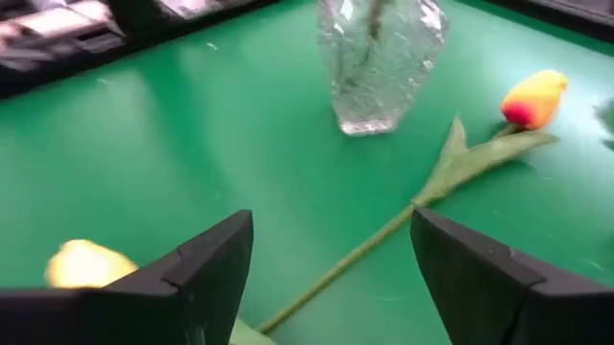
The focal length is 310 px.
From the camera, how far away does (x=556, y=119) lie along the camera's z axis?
0.827ft

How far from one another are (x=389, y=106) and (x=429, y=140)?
5.3 cm

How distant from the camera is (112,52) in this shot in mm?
327

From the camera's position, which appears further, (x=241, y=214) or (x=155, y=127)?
(x=155, y=127)

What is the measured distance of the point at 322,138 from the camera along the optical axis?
0.815ft

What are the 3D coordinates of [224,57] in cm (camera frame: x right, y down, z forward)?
(-8.7, -12.0, 33.2)

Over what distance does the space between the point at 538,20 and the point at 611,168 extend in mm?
226

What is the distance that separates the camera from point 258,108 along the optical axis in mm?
275

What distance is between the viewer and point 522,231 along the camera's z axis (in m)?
0.19

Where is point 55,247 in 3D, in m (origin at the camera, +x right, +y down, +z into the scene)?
(-0.159, 0.049, 0.196)

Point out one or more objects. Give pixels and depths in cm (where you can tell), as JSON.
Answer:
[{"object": "cut-glass vase", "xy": [381, 58]}, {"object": "orange-tipped tulip", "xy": [534, 99], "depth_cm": 21.7}]

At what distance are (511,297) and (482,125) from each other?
0.729 ft

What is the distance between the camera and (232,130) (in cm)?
25.8

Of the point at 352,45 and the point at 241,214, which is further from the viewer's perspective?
the point at 352,45

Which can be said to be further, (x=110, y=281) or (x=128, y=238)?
(x=128, y=238)

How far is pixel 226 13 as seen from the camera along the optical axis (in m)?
0.38

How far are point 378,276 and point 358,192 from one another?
5.9 centimetres

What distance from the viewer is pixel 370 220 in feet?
0.65
